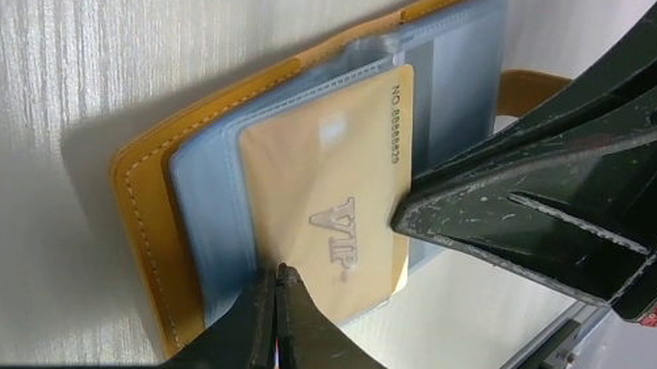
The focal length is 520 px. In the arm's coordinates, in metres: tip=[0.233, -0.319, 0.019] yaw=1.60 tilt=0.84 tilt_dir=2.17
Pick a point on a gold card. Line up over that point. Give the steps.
Gold card: pixel (327, 163)
Spot straight below the gripper: (256, 268)
Error right in the image: about 0.016 m
Error up in the image: about 0.033 m
Image right, in the arm's axes = (cos(yaw), sin(yaw)) = (cos(1.60), sin(1.60)) = (-0.029, 1.000)
Image up, in the arm's axes = (-sin(yaw), cos(yaw)) = (-1.000, -0.029)
Move = error right * image right + error up * image up = 0.016 * (-0.029, 1.000) + 0.033 * (-1.000, -0.029) = (-0.033, 0.015) m
Goal = tip + move = (0.233, -0.319) + (-0.033, 0.015) = (0.200, -0.304) m
Distance to move = sqrt((-0.033)^2 + 0.015^2) = 0.036 m
Lined up before moving (within 0.02 m)? 0.036 >= 0.02, so no
